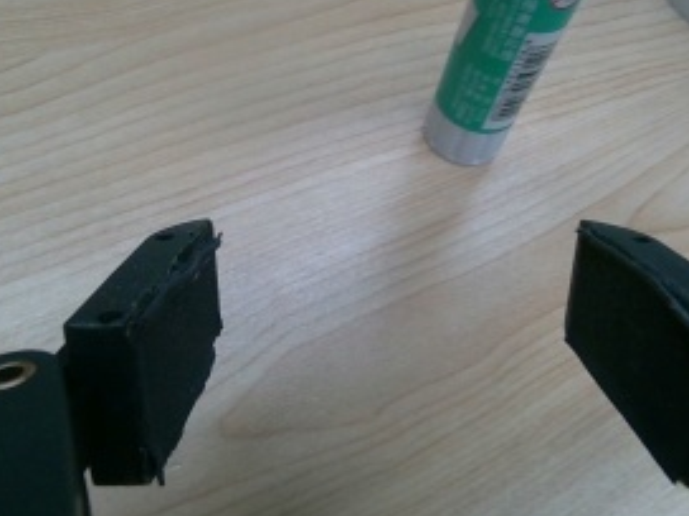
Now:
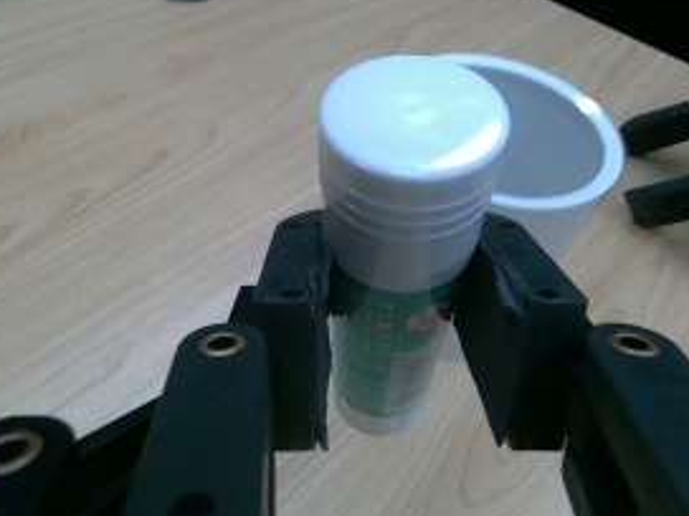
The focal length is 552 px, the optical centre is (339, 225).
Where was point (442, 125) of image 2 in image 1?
out of view
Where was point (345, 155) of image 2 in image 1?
moved
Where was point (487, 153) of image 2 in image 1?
moved
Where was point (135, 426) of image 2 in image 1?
on the gripper
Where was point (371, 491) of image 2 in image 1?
[680, 123]
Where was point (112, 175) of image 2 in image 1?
out of view
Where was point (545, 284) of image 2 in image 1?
on the gripper
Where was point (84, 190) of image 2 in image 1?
out of view
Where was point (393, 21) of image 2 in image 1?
out of view
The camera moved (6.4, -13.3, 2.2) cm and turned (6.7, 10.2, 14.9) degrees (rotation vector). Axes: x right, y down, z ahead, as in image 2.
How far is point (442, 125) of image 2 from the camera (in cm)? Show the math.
Same point in image 1: out of view, so can't triangulate
Depth ≈ 7.6 cm
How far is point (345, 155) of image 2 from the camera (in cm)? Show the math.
Same point in image 1: it moved, so can't triangulate
Depth ≈ 7.4 cm
